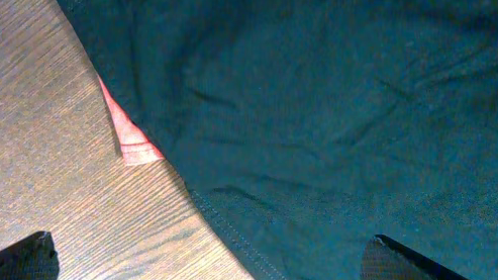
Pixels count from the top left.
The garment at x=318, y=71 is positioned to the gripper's right.
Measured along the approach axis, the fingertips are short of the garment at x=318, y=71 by 0.16 m.
